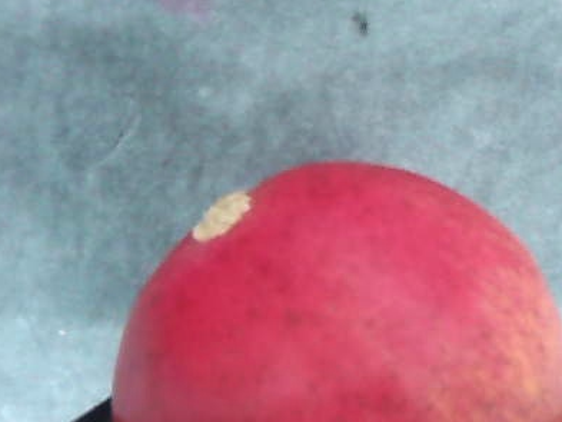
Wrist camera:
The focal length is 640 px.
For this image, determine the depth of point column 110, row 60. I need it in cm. 14.1 cm
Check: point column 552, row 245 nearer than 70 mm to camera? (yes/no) no
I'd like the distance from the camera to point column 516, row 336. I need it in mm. 82 mm
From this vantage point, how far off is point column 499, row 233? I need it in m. 0.093 m
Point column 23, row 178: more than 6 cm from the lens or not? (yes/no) yes
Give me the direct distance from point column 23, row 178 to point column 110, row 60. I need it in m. 0.032 m
